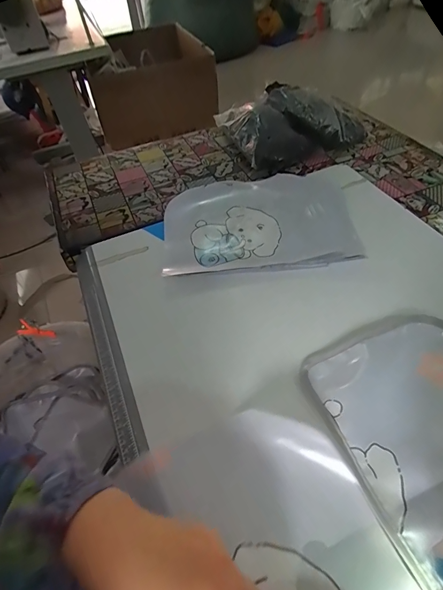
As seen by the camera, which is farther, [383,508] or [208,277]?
[208,277]

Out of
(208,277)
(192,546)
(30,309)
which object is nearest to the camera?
(192,546)

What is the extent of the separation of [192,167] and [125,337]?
41.0cm

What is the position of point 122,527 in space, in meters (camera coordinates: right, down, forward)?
(-0.067, 0.158, 0.233)

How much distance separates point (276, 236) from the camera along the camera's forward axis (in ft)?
1.75

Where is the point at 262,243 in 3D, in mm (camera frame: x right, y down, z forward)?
(64, -79, 527)

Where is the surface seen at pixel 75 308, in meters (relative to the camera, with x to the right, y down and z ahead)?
(-0.660, 0.059, 1.551)

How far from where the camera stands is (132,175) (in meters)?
0.70

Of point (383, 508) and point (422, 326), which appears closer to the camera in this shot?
point (383, 508)

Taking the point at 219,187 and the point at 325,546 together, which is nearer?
the point at 325,546

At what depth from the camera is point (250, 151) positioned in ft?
2.19

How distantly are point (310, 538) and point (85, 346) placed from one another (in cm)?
73.2

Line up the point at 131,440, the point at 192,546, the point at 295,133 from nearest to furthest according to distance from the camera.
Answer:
the point at 192,546
the point at 131,440
the point at 295,133

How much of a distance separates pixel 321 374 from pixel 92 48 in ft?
5.24

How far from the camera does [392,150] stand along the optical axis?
2.286ft

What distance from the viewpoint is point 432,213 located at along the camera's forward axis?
566mm

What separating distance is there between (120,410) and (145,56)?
2464mm

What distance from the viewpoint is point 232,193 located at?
609mm

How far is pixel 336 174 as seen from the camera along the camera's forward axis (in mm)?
637

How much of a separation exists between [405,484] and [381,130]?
71.8 cm

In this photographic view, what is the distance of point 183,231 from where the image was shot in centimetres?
56.3

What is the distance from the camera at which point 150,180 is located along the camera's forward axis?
68.5cm

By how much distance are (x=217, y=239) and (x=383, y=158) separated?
0.40 metres
